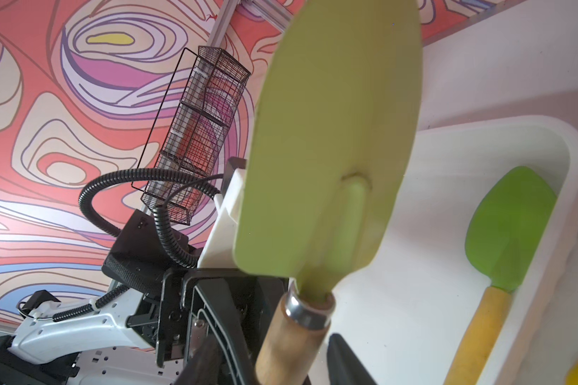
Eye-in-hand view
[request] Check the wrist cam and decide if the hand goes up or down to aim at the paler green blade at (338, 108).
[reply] Looks like up.
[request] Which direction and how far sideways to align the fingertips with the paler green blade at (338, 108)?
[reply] Approximately 0.016 m right.
